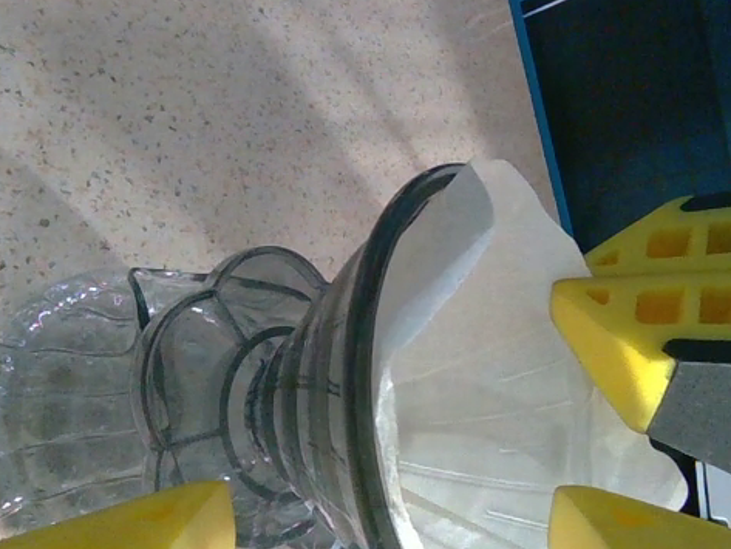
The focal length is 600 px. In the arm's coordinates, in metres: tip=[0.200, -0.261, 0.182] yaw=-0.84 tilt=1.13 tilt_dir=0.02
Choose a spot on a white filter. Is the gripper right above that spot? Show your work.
White filter: at (493, 418)
Spot straight below the gripper: (389, 515)
Gap right in the picture ≈ 0.053 m
Gap up in the picture ≈ 0.018 m
Picture right, in the arm's axes = (cos(yaw), sin(yaw)) = (cos(-0.84), sin(-0.84)) = (0.667, -0.745)
Picture up, in the arm's axes = (-sin(yaw), cos(yaw)) = (0.745, 0.667)
Move = gap right * picture right + gap up * picture up = 0.053 * (0.667, -0.745) + 0.018 * (0.745, 0.667) = (0.049, -0.027) m
Goal = tip + move = (0.200, -0.261) + (0.049, -0.027) = (0.249, -0.288) m
Length of the move = sqrt(0.049^2 + (-0.027)^2) = 0.056 m
Lined up (within 0.02 m)? 0.056 >= 0.02, so no
